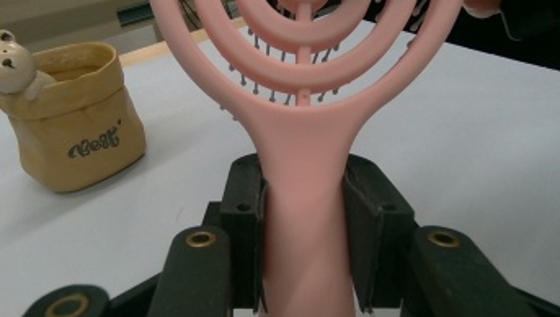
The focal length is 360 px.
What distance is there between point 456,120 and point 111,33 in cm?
141.6

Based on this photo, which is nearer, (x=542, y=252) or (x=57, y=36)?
(x=542, y=252)

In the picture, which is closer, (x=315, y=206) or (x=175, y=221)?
(x=315, y=206)

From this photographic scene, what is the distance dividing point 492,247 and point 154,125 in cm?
26.2

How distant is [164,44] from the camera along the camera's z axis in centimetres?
50.7

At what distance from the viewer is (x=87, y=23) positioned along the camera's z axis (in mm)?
1293

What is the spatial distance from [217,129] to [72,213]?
0.125 meters

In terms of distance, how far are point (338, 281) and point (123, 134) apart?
0.682 feet

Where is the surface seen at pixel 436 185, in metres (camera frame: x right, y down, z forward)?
(0.102, 0.018, 0.235)

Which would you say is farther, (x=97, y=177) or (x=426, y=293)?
(x=97, y=177)

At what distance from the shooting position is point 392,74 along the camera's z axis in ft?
0.276

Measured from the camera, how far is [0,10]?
3.637 feet

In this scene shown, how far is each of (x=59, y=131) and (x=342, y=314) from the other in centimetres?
20.8

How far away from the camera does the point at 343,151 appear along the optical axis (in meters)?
0.085

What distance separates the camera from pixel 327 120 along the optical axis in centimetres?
8.3

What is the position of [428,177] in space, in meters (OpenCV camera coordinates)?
(0.099, 0.013, 0.241)

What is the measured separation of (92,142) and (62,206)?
0.049 meters

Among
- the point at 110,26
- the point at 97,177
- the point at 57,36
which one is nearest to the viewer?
the point at 97,177

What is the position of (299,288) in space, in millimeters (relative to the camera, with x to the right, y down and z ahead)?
(4, 29, 79)

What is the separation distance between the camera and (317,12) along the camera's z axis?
9.5 centimetres

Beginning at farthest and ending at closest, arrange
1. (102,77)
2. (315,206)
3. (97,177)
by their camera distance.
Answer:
(97,177) > (102,77) > (315,206)

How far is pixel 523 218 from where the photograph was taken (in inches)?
8.32

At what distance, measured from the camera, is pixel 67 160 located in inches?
8.73
